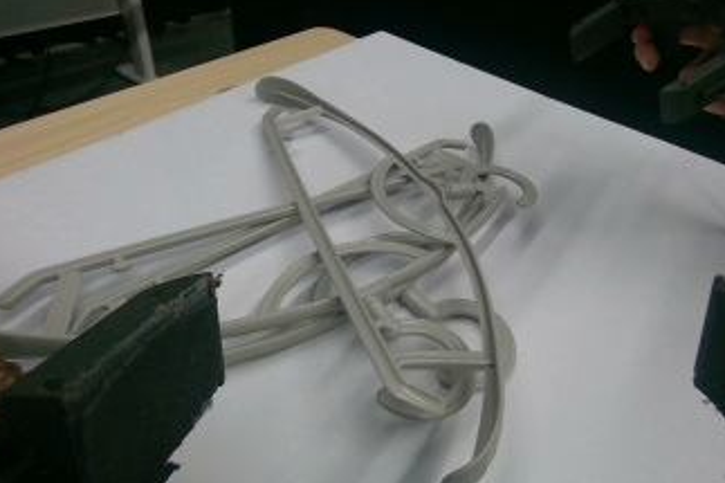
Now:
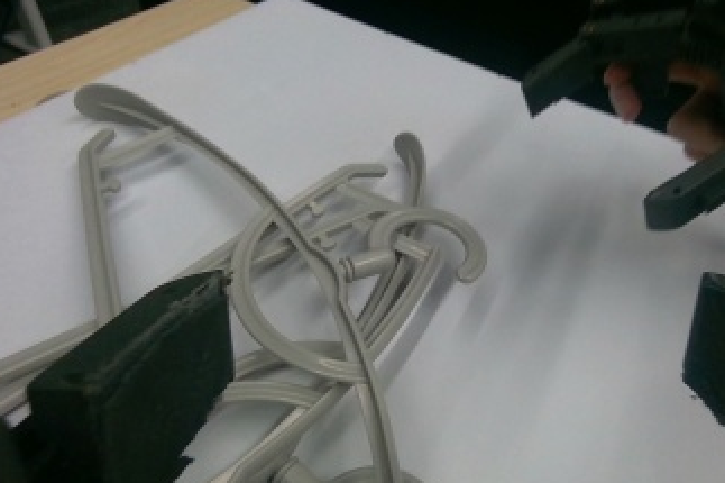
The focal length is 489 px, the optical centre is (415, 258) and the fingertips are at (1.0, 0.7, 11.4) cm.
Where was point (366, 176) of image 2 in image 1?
[453, 147]
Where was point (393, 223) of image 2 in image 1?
[474, 172]
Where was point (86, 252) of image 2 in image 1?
[273, 173]
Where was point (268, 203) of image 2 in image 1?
[391, 153]
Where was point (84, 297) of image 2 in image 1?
[276, 195]
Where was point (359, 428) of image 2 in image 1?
[458, 277]
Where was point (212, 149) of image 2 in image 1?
[350, 120]
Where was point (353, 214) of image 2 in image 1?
[445, 167]
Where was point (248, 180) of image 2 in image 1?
[377, 140]
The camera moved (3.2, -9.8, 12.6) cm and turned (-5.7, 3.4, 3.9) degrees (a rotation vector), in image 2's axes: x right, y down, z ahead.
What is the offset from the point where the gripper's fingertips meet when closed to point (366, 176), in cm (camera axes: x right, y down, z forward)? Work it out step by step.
In image 1: (453, 147)
Lens distortion: small
Without the rotation = (453, 147) rotated by (5.7, -3.4, -3.9) degrees = (415, 93)
Parallax in y = 93 - 176 = -83 px
Pixels from centre = 93 - 258 = -165 px
Depth = (focal length * move down - pixels from centre * move ahead) / parallax = (489 * (-9.8) - (-165) * 12.6) / (-83) = (-4792.2 - (-2079)) / (-83) = -2713.2 / (-83) = 32.7 cm
Right of the camera = (x - centre x) * depth / focal length = (366 - 415) * 32.7 / 489 = -3.3 cm
Down from the camera = (y - centre y) * depth / focal length = (176 - 258) * 32.7 / 489 = -5.5 cm
Offset = (right, down, depth) - fingertips = (-3.3, -5.5, 32.7) - (1.0, 0.7, 11.4) = (-4.3, -6.2, 21.3) cm
Between the fingers? no
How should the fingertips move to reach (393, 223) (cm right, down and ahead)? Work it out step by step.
In image 1: (474, 172)
Lens distortion: small
Without the rotation = (474, 172) rotated by (5.7, -3.4, -3.9) degrees = (438, 118)
Parallax in y = 118 - 223 = -105 px
Pixels from centre = 118 - 258 = -140 px
Depth = (focal length * move down - pixels from centre * move ahead) / parallax = (489 * (-9.8) - (-140) * 12.6) / (-105) = (-4792.2 - (-1764)) / (-105) = -3028.2 / (-105) = 28.8 cm
Right of the camera = (x - centre x) * depth / focal length = (393 - 415) * 28.8 / 489 = -1.3 cm
Down from the camera = (y - centre y) * depth / focal length = (223 - 258) * 28.8 / 489 = -2.1 cm
Offset = (right, down, depth) - fingertips = (-1.3, -2.1, 28.8) - (1.0, 0.7, 11.4) = (-2.3, -2.8, 17.4) cm
Between the fingers? no
